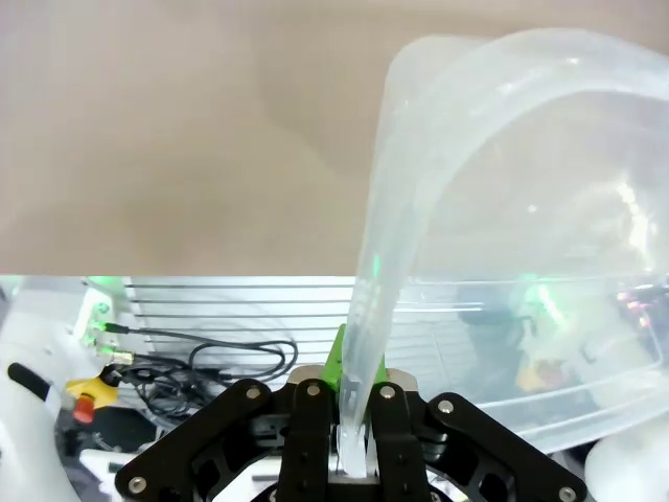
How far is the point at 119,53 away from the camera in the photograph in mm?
184

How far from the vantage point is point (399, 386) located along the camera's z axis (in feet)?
0.359

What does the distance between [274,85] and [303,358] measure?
48.5 centimetres

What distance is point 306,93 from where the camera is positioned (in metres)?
0.222

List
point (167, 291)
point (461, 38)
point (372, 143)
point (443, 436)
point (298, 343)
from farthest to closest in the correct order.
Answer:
point (298, 343), point (167, 291), point (372, 143), point (461, 38), point (443, 436)

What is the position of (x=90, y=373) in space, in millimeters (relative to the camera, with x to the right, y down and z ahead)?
(-357, 172, 456)

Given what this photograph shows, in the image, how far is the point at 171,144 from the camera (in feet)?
0.753

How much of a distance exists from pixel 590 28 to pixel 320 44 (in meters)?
0.204

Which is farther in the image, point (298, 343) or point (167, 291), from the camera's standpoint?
point (298, 343)

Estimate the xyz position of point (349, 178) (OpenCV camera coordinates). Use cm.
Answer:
(1.1, -5.5, 26.5)

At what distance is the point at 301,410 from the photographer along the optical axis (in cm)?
9.9

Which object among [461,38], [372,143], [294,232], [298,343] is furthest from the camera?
[298,343]

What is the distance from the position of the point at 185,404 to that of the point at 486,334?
0.555 metres

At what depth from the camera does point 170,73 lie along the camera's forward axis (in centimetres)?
19.9

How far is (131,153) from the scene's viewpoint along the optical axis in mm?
227

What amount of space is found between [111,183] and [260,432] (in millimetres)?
221

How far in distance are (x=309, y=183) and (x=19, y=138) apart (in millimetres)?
227

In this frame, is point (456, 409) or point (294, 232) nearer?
point (456, 409)

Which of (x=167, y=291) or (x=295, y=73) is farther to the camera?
(x=167, y=291)

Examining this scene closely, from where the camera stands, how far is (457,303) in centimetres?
25.3

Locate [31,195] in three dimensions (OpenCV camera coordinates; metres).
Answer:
(-0.240, -0.049, 0.230)

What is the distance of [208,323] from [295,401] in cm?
46.3

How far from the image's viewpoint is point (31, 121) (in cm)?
19.5
